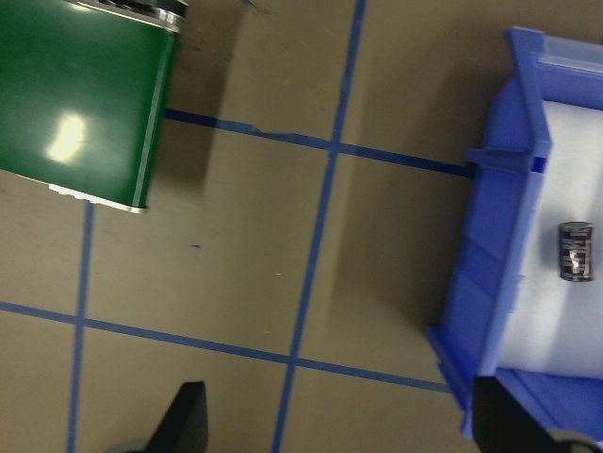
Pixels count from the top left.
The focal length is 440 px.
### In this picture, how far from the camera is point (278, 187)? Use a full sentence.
Point (278, 187) is at a depth of 450 millimetres.

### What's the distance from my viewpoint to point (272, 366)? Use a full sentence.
The depth of point (272, 366) is 492 millimetres.

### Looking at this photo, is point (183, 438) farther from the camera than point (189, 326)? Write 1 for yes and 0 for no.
0

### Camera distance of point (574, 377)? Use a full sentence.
Seen from the camera, point (574, 377) lies at a depth of 474 millimetres.

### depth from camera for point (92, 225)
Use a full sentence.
The distance from the camera to point (92, 225) is 462 millimetres.

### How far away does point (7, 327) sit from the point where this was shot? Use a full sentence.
Measured from the camera, point (7, 327) is 489 millimetres away.

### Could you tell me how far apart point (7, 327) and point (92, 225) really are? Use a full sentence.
Between point (7, 327) and point (92, 225), the distance is 162 millimetres.

